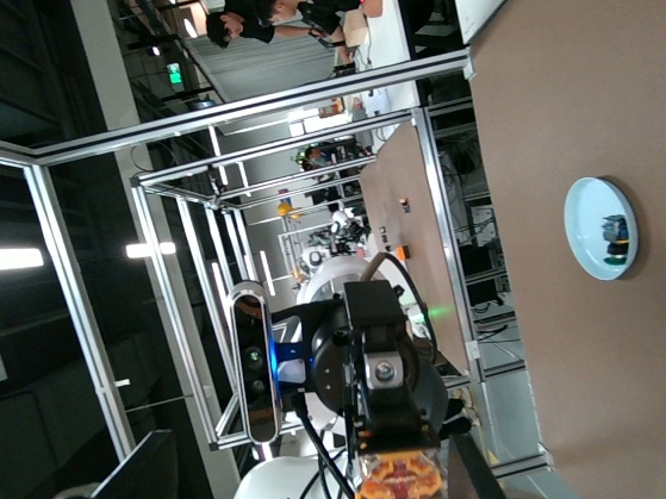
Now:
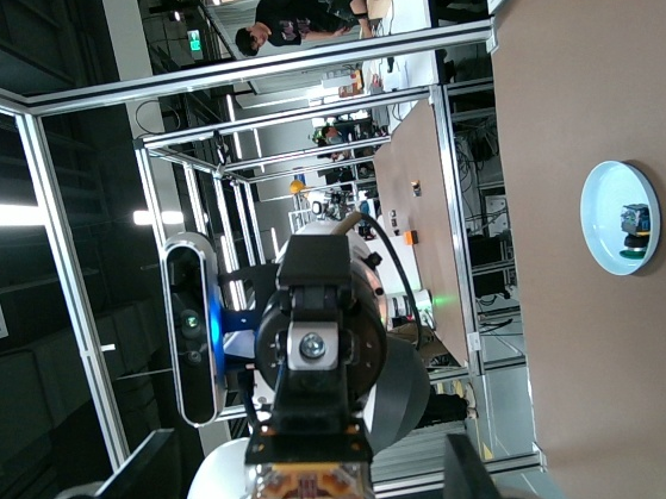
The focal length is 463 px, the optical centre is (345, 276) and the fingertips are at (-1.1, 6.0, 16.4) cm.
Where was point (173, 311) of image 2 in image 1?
[239, 348]
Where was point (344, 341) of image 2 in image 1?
[405, 364]
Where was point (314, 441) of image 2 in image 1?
[401, 437]
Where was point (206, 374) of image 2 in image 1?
[268, 399]
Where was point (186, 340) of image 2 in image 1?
[250, 371]
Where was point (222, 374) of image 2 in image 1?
[279, 398]
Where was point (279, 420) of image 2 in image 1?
[375, 425]
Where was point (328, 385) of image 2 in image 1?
[399, 398]
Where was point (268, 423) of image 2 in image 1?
[363, 428]
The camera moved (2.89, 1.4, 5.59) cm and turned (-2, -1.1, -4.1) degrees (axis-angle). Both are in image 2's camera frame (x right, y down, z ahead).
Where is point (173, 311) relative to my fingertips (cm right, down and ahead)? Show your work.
Match in image 1: (239, 348)
Lens distortion: small
Corrected for the turn = (239, 348) rotated by (2, 1.1, 4.1) degrees = (245, 324)
Shift in x = 245 - 173 = 72 px
Pixels from centre = 245 - 345 = -100 px
Depth = (focal length · move right - pixels from centre · move ahead) / shift = (463 · 2.89 - (-100) · 5.59) / 72 = (1338.07 - (-559)) / 72 = 1897.07 / 72 = 26.3 cm
Right of the camera = (x - centre x) · depth / focal length = (173 - 345) · 26.3 / 463 = -9.8 cm
Down from the camera = (y - centre y) · depth / focal length = (311 - 276) · 26.3 / 463 = 2.0 cm
From the fingertips = (right, down, depth) - fingertips = (-9.8, 2.0, 26.3) - (-1.1, 6.0, 16.4) = (-8.7, -4.0, 9.9) cm
Between the fingers? no
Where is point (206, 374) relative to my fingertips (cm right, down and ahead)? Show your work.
Match in image 1: (268, 399)
Lens distortion: small
Corrected for the turn = (268, 399) rotated by (2, 1.1, 4.1) degrees = (270, 376)
Shift in x = 270 - 206 = 64 px
Pixels from centre = 270 - 345 = -75 px
Depth = (focal length · move right - pixels from centre · move ahead) / shift = (463 · 2.89 - (-75) · 5.59) / 64 = (1338.07 - (-419.25)) / 64 = 1757.32 / 64 = 27.5 cm
Right of the camera = (x - centre x) · depth / focal length = (206 - 345) · 27.5 / 463 = -8.3 cm
Down from the camera = (y - centre y) · depth / focal length = (374 - 276) · 27.5 / 463 = 5.8 cm
From the fingertips = (right, down, depth) - fingertips = (-8.3, 5.8, 27.5) - (-1.1, 6.0, 16.4) = (-7.2, -0.2, 11.1) cm
Between the fingers? no
